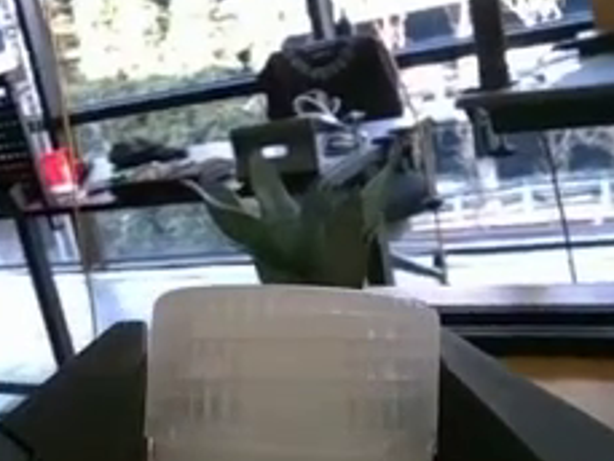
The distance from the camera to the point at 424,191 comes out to 10.0 feet.
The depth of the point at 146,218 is 12.5 feet.
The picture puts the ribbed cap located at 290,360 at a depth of 0.3 feet.
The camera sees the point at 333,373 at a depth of 0.3 feet.
